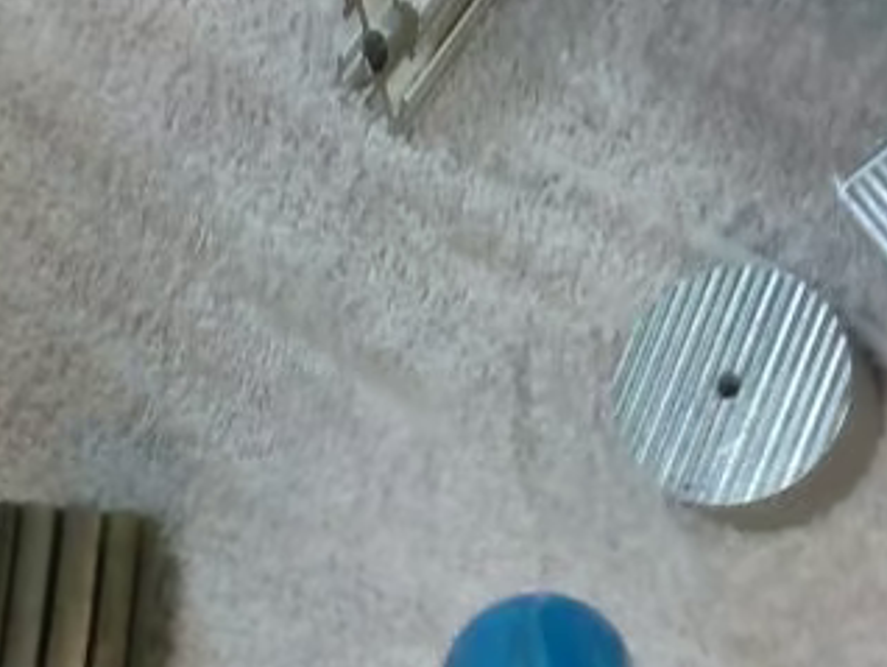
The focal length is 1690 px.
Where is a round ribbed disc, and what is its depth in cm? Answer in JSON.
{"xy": [743, 389], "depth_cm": 33.6}
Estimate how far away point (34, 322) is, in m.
0.451
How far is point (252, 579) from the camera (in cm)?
40.7
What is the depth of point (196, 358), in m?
0.427
